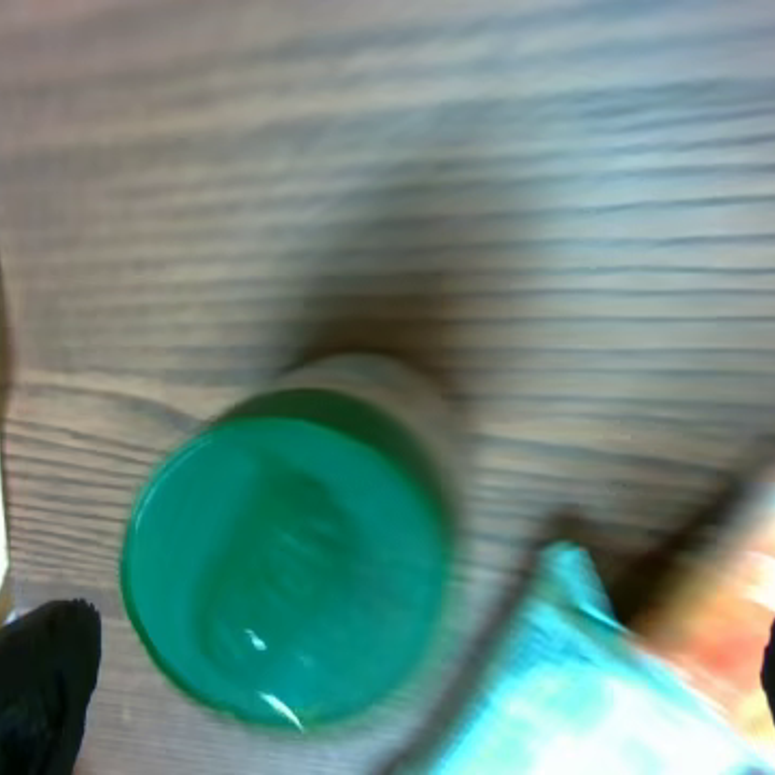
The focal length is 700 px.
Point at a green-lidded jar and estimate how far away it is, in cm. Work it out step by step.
Position in the image: (285, 558)
Opposite edges: (136, 506), (451, 564)
Apparent size = sqrt((451 - 136)^2 + (564 - 506)^2) = 320 px
True size ≈ 6.1 cm
Depth = focal length * true size / apparent size = 700 * 6.1 / 320 = 13.3 cm
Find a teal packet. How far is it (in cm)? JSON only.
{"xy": [582, 709], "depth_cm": 19.5}
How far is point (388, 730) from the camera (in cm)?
23.3
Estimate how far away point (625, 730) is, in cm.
19.3
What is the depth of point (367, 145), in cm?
19.9
